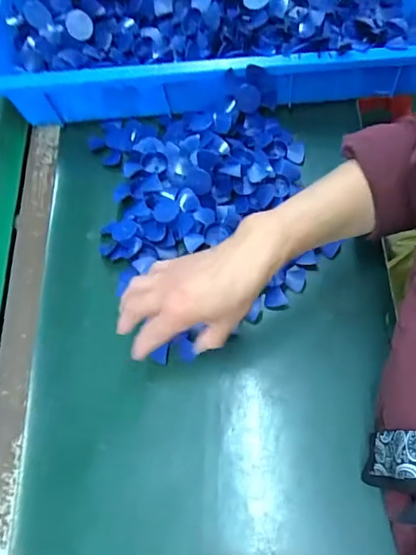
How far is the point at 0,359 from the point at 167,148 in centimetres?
31.4

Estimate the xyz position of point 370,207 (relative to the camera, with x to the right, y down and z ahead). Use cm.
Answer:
(15.9, -6.5, 39.9)

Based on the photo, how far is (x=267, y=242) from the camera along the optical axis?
0.374 m

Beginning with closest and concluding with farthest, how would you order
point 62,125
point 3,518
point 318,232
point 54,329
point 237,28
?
point 318,232
point 3,518
point 54,329
point 237,28
point 62,125

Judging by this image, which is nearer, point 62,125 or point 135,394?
point 135,394

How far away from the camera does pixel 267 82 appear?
0.565m

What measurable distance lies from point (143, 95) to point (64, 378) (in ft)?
1.180

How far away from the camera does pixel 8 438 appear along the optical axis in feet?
1.516

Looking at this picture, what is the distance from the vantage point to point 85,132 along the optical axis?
0.642 m

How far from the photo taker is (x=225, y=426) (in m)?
0.435

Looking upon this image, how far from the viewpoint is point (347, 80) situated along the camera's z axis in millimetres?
557

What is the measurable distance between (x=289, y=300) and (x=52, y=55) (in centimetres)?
43.9

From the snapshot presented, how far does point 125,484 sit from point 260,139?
44.2 cm

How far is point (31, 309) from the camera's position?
526mm

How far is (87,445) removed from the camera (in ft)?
1.455

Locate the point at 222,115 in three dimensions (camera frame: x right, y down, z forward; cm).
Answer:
(2.7, -20.1, 58.4)

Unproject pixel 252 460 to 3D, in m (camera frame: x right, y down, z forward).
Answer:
(0.047, 0.186, 0.410)

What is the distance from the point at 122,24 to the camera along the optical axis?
2.312 feet

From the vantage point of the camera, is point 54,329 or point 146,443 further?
point 54,329

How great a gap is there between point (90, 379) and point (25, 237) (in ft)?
0.656

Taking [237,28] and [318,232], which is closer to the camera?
[318,232]

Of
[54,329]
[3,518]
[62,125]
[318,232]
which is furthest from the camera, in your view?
[62,125]

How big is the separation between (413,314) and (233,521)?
0.264 meters
